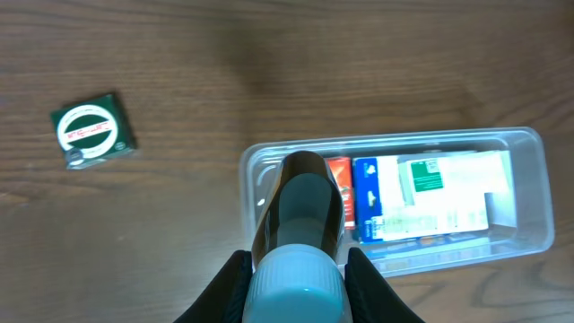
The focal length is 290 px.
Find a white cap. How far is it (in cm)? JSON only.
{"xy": [298, 294], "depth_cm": 7.2}
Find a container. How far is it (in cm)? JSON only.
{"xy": [518, 234], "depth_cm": 32.8}
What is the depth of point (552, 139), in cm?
42.6
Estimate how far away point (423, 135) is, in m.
0.342
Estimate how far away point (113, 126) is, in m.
0.308
